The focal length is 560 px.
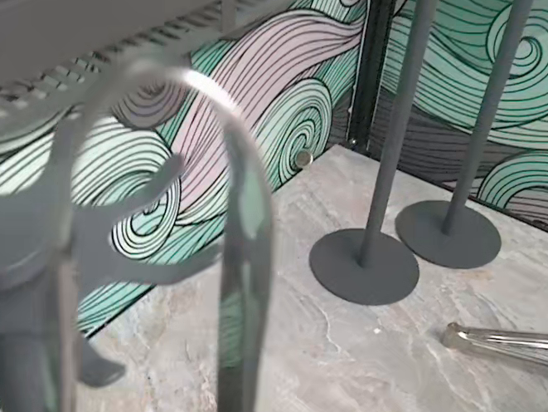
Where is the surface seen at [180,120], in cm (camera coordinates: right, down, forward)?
(-11.3, -9.0, 67.3)

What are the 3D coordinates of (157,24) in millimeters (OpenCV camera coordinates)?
(-76, -104, 368)

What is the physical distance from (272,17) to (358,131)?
327 mm

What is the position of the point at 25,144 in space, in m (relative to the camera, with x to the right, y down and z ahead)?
(-0.230, -0.050, 0.510)

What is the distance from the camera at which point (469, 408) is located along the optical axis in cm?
58.6

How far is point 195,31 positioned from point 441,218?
53.8cm

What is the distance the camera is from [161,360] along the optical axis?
0.60m

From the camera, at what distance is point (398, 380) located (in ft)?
2.00

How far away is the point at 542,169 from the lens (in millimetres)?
882

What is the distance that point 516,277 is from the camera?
0.74 meters

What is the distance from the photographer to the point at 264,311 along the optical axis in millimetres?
62

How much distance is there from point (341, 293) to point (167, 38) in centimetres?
40.6

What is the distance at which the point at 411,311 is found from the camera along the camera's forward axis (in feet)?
2.27

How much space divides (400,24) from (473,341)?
0.50 m

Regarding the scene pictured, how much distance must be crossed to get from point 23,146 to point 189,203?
0.26 meters

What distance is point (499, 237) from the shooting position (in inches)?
31.72

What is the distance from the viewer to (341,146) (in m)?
1.02
